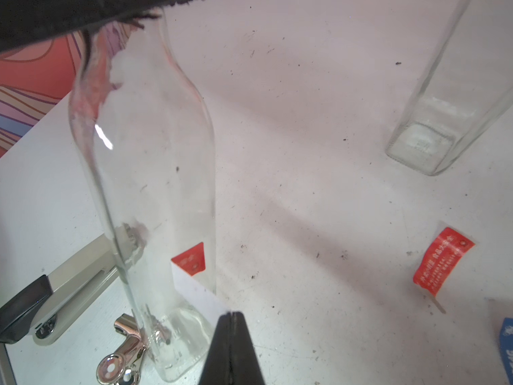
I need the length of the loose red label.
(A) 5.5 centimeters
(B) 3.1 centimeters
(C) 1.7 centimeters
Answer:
A
